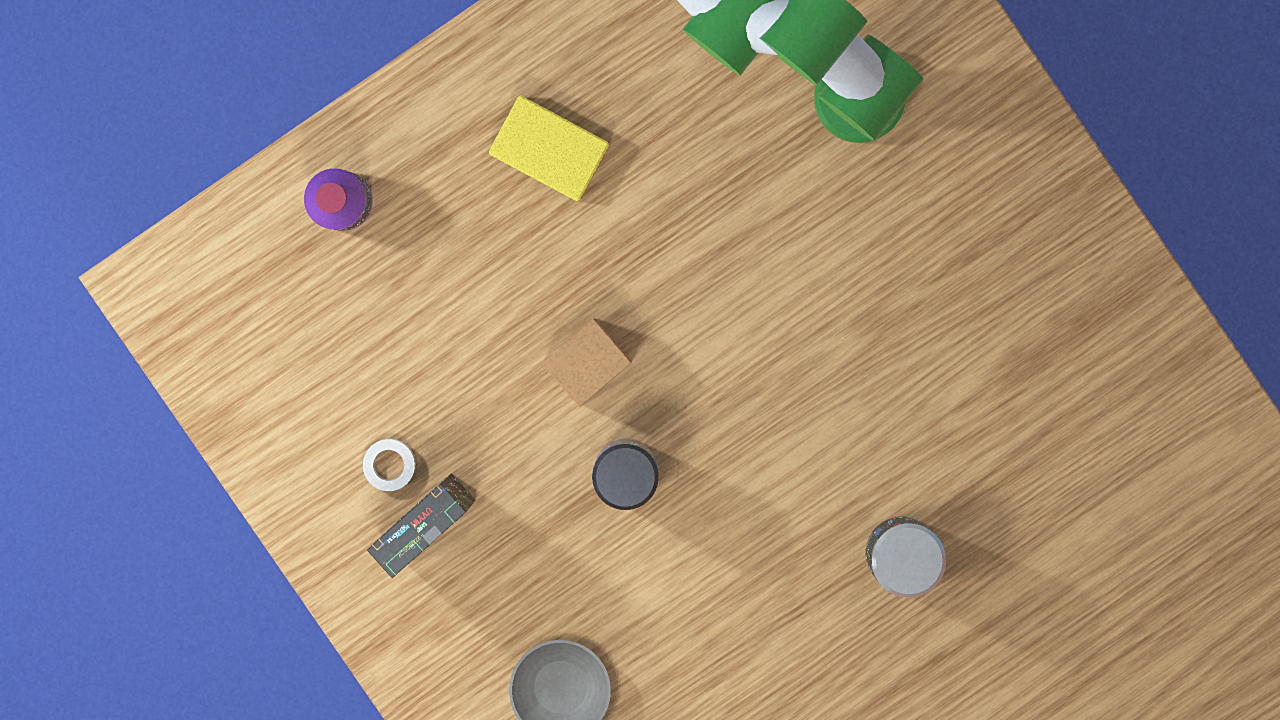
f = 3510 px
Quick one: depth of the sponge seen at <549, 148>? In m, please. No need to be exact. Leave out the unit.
3.6
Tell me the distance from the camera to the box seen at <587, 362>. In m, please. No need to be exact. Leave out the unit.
3.5
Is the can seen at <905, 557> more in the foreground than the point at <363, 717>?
Yes
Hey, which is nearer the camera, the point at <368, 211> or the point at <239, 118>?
point at <368, 211>
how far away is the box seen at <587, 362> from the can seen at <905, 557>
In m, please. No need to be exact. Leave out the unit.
0.4
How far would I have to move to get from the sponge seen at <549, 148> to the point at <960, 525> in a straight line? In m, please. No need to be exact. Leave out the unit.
0.6
